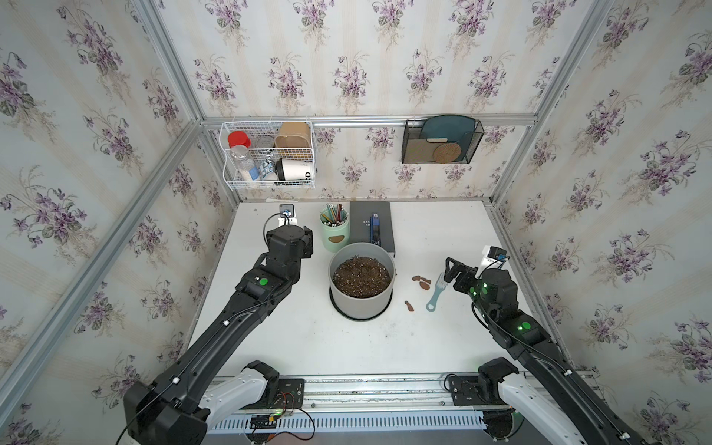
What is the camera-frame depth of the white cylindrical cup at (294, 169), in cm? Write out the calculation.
Opposite edges: (274, 169), (315, 169)
Actual size ≈ 13.7 cm
Size in the image = 315 - 274 = 41 px
Focal length ≈ 270 px
Distance = focal length * actual size / size in the image = 270 * 13.7 / 41 = 90.2 cm
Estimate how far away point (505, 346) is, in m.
0.54
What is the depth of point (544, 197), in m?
0.99
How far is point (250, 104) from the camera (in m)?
0.94
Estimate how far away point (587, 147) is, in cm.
81.7
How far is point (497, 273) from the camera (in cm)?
58.9
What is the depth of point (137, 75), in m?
0.69
